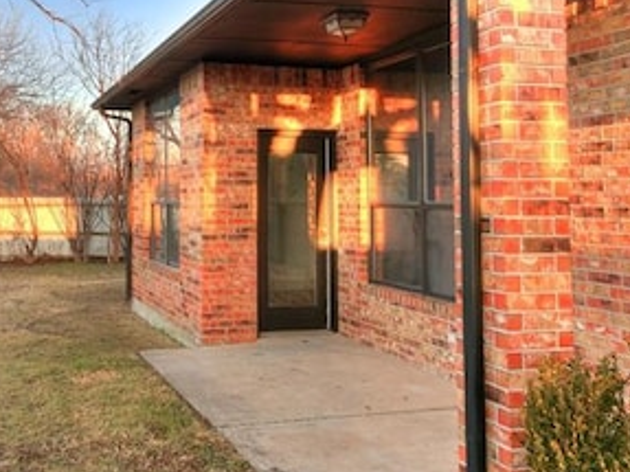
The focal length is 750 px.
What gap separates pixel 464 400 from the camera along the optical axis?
3318mm

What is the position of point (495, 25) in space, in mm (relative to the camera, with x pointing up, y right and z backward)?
(860, 711, -3142)

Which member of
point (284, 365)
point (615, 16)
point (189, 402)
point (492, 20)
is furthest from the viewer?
point (284, 365)

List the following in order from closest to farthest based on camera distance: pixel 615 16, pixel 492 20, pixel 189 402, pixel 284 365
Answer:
pixel 492 20, pixel 615 16, pixel 189 402, pixel 284 365

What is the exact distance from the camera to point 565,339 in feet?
10.8

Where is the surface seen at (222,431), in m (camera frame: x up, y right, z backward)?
(-1.22, -0.60, -4.88)

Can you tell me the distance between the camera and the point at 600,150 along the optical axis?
465 cm

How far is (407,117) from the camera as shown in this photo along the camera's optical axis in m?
6.73

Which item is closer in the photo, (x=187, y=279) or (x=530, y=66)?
(x=530, y=66)

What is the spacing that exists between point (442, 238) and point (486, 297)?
9.84 ft

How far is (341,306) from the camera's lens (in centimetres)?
790

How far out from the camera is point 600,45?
4.58 metres

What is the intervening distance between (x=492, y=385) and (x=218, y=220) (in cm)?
445

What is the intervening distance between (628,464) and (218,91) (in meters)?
5.55

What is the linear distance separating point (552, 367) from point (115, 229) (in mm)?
15272

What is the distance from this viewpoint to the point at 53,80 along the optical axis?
17165 mm

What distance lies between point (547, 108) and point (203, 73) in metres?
4.54

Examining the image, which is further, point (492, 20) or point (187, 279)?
point (187, 279)

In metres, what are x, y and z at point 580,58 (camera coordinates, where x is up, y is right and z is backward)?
(1.07, 1.53, -4.71)

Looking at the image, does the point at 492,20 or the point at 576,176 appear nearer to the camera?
the point at 492,20

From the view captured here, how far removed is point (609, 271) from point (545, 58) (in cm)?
182

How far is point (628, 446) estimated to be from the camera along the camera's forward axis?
237 cm

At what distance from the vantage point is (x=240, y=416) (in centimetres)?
519
